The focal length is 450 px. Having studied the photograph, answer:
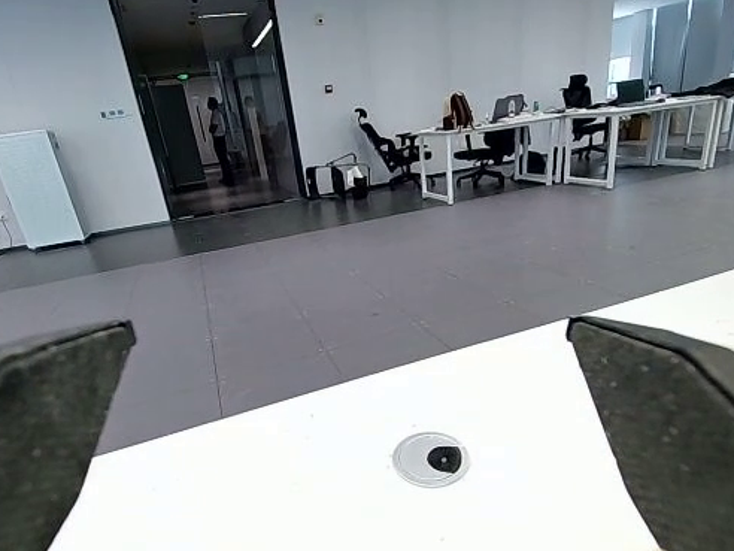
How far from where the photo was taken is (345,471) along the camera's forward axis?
1.182ft

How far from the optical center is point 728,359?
0.199ft

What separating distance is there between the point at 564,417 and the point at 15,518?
415mm

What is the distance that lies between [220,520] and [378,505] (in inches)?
4.67

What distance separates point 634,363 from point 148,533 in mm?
365

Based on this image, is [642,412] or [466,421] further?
[466,421]

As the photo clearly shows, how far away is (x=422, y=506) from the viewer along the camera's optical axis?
1.022 feet

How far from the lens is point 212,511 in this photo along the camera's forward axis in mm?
334

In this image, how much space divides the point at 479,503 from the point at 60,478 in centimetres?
29.9

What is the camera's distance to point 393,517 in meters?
0.305

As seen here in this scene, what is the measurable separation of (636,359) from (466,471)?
30.8 cm

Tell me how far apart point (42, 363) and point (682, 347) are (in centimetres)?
9.7

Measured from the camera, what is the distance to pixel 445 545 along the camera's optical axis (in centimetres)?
27.7

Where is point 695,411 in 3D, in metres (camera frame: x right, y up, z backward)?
(0.045, -0.019, -0.059)

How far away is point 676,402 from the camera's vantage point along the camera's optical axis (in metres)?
0.063

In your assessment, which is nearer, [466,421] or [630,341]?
[630,341]

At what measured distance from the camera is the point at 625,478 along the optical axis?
7.6 cm

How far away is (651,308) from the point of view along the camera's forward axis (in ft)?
1.915

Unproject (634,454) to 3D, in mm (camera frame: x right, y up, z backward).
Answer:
(46, -31, -74)

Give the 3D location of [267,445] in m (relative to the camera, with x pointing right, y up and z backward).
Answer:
(-0.092, -0.157, -0.404)
